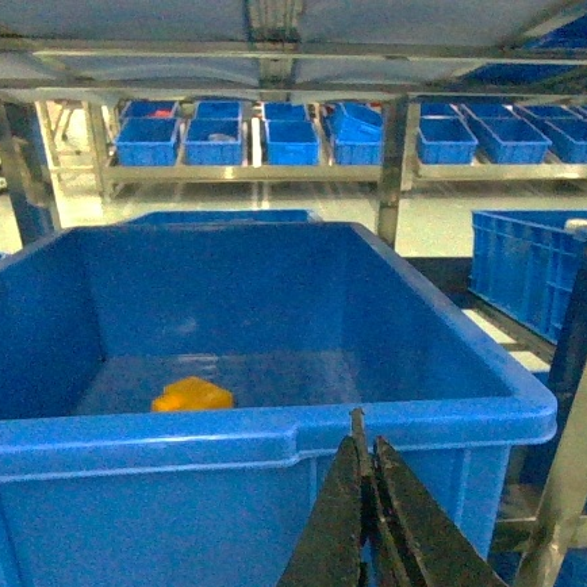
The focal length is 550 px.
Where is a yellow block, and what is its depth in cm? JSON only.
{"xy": [191, 395], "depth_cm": 52.4}
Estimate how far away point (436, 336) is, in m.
0.352
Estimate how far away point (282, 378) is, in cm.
64.0
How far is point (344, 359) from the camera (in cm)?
67.3
